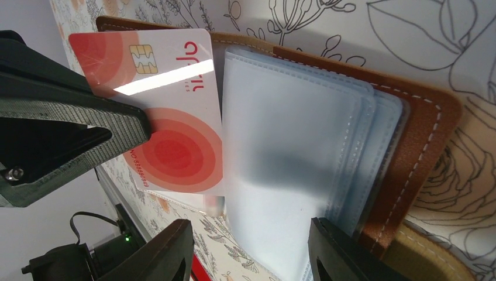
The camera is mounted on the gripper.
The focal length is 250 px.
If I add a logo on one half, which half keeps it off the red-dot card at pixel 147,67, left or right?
right
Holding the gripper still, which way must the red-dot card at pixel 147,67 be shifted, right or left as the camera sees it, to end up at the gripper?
right
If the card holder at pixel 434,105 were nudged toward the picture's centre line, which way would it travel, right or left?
left
